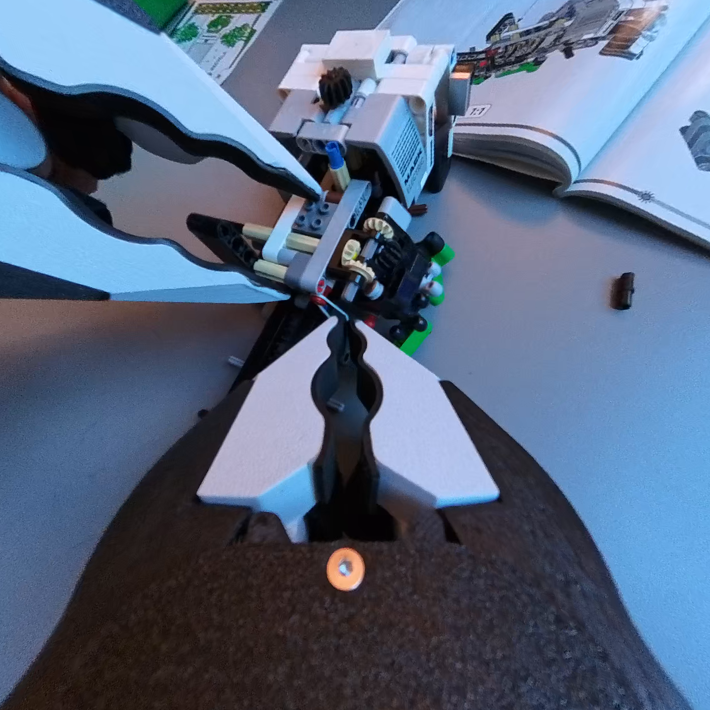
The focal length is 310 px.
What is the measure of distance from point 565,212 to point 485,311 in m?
0.07

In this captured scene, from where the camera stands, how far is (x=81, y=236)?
94mm

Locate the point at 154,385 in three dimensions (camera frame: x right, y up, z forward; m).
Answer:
(-0.118, -0.018, 0.183)

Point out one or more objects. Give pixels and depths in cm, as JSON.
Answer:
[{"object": "open instruction booklet", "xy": [582, 103], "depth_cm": 14.6}, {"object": "small black connector", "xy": [622, 290], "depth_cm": 13.7}, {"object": "sticker sheet", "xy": [225, 31], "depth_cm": 28.6}]

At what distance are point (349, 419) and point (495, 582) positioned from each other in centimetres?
10.5

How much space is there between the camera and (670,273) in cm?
13.8

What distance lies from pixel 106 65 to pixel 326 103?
0.240 ft

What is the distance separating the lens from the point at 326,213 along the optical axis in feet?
0.43

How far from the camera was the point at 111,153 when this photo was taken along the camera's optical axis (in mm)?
116

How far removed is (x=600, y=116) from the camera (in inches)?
5.69

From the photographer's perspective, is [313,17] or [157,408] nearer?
[157,408]

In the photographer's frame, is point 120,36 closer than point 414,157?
Yes

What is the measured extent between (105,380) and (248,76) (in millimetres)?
263

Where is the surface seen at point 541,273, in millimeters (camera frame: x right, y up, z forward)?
(90, 39, 151)

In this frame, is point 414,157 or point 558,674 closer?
point 558,674

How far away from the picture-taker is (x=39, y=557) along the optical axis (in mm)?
165

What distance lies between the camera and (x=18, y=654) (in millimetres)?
151

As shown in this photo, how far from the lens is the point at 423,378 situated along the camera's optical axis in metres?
0.10
